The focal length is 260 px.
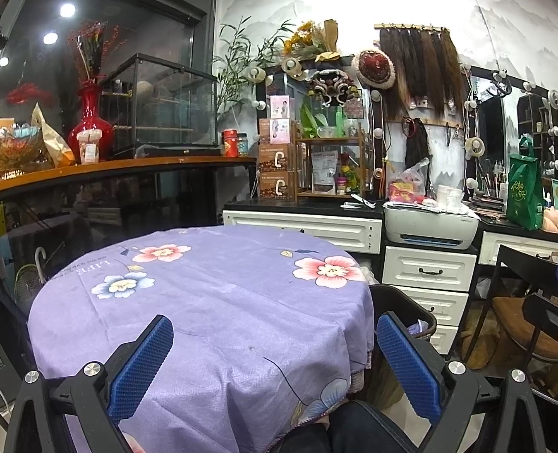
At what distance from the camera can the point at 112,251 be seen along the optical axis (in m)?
0.655

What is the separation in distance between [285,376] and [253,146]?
1503mm

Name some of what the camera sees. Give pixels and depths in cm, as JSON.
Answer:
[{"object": "round counter", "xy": [200, 296], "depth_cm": 41.0}]

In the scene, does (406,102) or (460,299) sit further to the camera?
(406,102)

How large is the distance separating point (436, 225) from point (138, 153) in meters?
1.227

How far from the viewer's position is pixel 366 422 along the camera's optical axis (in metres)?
0.308

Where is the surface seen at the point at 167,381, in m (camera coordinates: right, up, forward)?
(-0.119, -0.163, 0.214)

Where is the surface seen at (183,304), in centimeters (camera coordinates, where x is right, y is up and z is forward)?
(-15.6, -12.6, 38.1)

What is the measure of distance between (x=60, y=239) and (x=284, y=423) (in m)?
1.784

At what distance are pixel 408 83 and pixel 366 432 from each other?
1478mm

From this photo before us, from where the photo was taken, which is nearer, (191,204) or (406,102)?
(406,102)

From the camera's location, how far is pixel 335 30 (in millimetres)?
1106

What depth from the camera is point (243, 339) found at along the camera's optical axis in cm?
29.8

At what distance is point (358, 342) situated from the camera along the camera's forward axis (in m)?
0.352

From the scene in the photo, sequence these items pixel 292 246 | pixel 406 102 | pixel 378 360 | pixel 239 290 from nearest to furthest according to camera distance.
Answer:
pixel 239 290
pixel 378 360
pixel 292 246
pixel 406 102

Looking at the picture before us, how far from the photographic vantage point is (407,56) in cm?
103.5

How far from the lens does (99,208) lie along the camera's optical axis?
187.1cm

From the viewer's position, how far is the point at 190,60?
1587mm
